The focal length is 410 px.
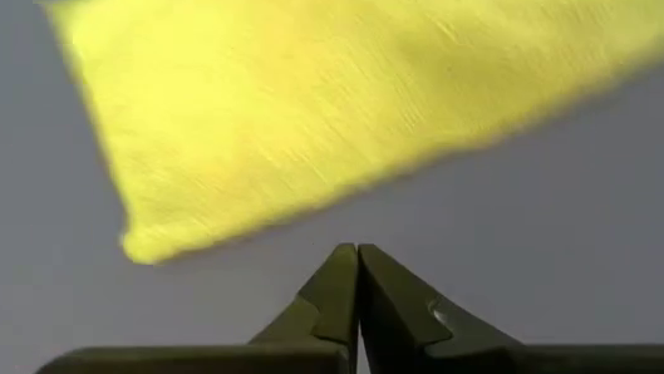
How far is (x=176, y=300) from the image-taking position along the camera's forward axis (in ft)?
0.60

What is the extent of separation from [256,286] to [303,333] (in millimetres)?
124

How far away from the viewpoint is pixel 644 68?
0.17 m

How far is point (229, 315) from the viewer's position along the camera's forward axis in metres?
0.18

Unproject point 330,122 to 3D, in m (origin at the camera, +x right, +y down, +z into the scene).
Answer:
(-0.001, -0.028, 0.176)

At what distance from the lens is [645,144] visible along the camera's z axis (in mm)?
167

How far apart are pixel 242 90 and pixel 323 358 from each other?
0.16 meters

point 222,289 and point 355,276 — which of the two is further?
point 222,289

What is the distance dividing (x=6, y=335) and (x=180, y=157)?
126 mm

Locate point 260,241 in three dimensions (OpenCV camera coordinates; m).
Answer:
(-0.032, 0.024, 0.180)

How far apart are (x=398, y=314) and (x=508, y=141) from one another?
0.13m

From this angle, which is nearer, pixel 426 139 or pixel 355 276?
pixel 355 276

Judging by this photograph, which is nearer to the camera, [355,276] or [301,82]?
[355,276]

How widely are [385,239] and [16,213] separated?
18.4 cm

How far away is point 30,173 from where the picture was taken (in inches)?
7.80

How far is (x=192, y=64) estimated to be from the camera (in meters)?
0.19

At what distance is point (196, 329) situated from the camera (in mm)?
181

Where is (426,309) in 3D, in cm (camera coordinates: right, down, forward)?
(1.6, 2.1, 6.9)

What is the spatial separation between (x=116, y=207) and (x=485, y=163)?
0.560ft

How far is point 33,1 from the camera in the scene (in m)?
0.21

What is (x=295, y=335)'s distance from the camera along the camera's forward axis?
0.197 feet
